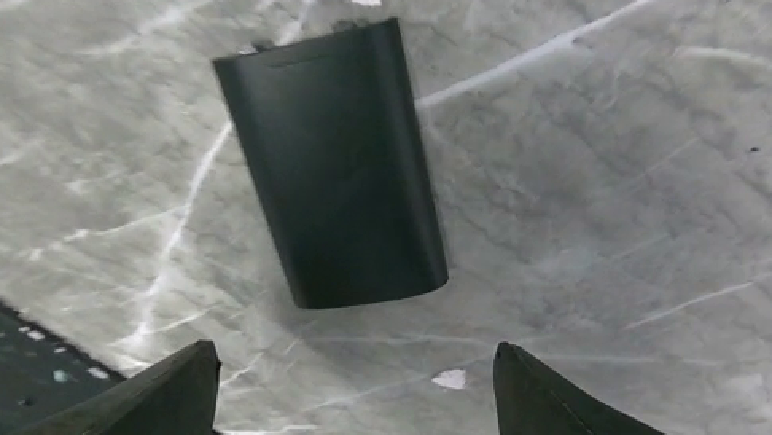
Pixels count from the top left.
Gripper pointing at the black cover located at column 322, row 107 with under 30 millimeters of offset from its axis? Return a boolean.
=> False
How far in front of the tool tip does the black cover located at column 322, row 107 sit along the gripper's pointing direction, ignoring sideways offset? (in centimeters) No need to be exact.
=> 3
